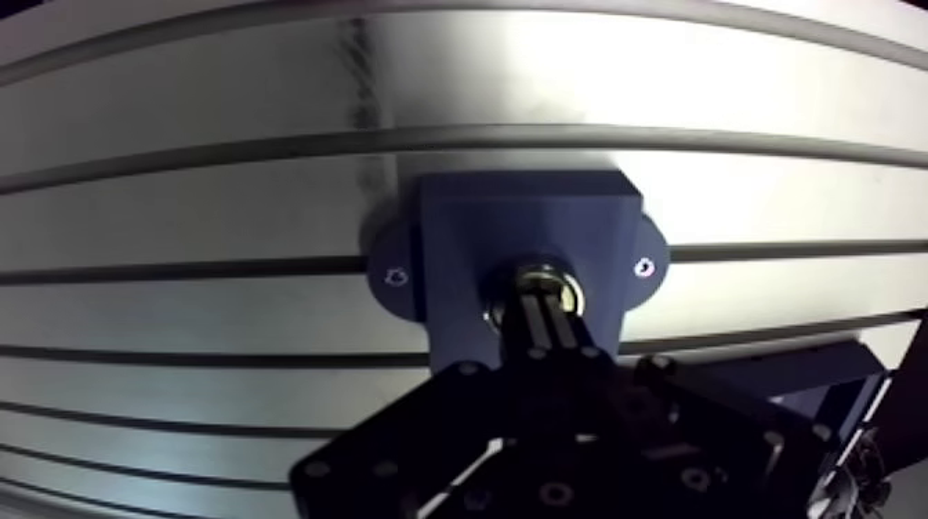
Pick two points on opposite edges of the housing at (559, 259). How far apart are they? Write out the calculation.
Physical size ~ 11.8 cm
Endpoints: (368, 279), (669, 248)
Size in pixels = sqrt((669 - 368)**2 + (279 - 248)**2) = 303 px
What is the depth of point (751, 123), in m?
0.177
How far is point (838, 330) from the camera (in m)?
0.237
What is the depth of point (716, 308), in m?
0.222
